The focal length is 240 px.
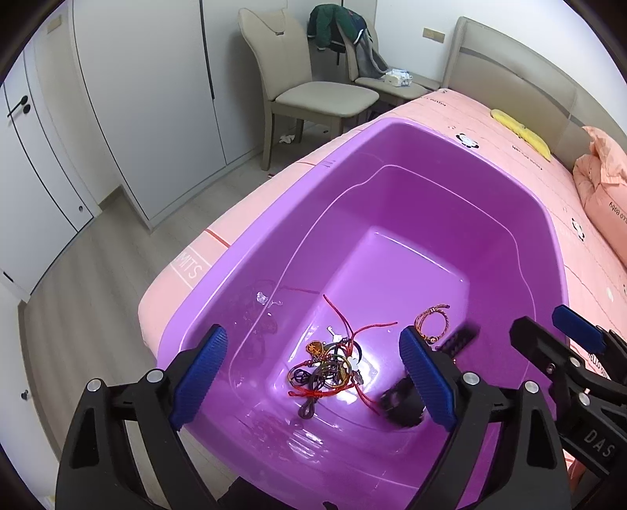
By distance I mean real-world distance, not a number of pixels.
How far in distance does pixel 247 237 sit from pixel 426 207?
27.5 cm

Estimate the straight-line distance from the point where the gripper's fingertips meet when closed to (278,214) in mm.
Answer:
68

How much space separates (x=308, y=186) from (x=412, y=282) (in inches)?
9.49

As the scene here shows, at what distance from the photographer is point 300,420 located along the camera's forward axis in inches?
8.84

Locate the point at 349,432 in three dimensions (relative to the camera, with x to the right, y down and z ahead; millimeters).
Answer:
(40, 192, 220)

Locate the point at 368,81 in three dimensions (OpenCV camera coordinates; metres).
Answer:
(0.306, -1.016, 1.046)

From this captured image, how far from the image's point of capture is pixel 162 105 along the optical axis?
656 mm

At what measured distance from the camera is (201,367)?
0.081 m

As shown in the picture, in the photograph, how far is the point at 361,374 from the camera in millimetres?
257

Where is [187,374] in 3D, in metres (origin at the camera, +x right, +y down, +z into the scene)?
(-0.045, 0.040, 0.071)

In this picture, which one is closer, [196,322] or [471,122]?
[196,322]

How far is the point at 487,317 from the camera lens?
24.3 cm

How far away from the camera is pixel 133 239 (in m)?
0.960

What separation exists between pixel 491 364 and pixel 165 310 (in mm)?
429

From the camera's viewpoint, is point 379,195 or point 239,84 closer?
point 379,195

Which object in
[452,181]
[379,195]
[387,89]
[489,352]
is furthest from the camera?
[387,89]

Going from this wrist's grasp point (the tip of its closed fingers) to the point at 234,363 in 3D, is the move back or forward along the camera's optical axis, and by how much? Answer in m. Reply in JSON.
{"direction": "forward", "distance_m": 0.026}

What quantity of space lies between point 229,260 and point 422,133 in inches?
10.54

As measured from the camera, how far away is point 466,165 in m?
0.239

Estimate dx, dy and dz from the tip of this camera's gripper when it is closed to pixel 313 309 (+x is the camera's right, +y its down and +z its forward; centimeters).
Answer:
(-0.1, 2.3, 16.5)

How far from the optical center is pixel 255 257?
132 millimetres

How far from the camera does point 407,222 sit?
34.4 centimetres

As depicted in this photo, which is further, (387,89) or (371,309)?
(387,89)

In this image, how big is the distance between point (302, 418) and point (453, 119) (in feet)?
3.701

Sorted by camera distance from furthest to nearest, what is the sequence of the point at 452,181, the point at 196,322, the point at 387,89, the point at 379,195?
the point at 387,89 > the point at 379,195 > the point at 452,181 > the point at 196,322

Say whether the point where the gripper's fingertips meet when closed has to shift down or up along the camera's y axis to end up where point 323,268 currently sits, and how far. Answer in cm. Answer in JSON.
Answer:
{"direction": "up", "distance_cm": 2.8}

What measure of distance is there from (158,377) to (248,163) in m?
1.377
